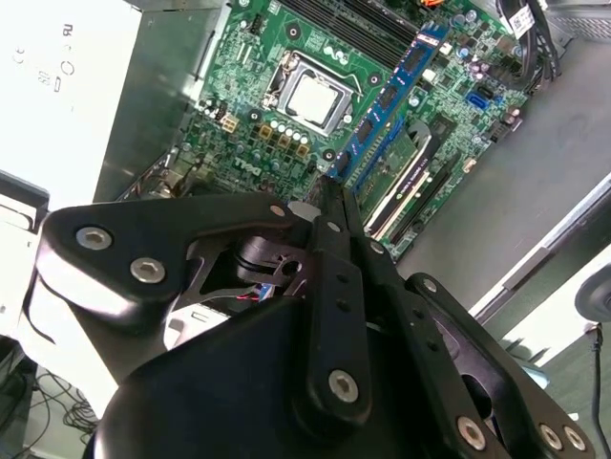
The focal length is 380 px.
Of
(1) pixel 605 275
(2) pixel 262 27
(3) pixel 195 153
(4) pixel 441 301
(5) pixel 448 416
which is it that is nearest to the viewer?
(5) pixel 448 416

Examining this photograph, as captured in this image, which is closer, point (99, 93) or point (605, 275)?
point (99, 93)

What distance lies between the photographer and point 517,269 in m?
0.216

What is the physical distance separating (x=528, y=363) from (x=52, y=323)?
53.5cm

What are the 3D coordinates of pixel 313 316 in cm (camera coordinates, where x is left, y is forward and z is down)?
(-0.2, 7.8, 1.8)

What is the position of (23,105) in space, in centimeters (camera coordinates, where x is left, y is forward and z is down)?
(14.4, 19.2, -6.2)

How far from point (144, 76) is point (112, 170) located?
6.1 centimetres

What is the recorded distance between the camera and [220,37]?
0.300 meters

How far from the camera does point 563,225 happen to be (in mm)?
201

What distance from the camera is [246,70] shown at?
12.27 inches

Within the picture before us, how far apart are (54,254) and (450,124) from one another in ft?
1.057

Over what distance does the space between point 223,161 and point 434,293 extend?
27.5cm

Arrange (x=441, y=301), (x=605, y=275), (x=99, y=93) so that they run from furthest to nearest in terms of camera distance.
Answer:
1. (x=605, y=275)
2. (x=99, y=93)
3. (x=441, y=301)

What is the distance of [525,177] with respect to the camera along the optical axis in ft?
0.906

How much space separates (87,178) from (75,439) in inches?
90.89

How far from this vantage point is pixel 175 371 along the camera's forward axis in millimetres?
61

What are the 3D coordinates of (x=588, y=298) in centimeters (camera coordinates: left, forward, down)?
(-32.4, 42.6, 8.1)

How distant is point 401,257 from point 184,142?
0.244m

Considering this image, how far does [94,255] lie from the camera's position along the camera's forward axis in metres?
0.069

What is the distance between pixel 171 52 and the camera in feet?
0.758

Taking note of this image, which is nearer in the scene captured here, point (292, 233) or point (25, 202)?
point (292, 233)

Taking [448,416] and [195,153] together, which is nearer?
[448,416]

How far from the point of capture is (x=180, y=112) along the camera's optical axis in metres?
0.331
